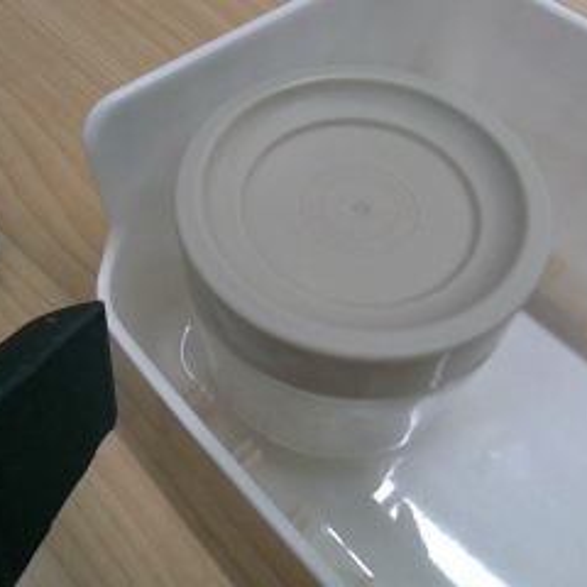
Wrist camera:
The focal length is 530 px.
In the real scene, the round white lid seen at 365,209 and the white plastic tub seen at 505,505 are separated by 4.3 in, point to point.
Looking through the camera, the white plastic tub seen at 505,505 is about 6.5 in away.
For the round white lid seen at 365,209, the width is 3.0 in.
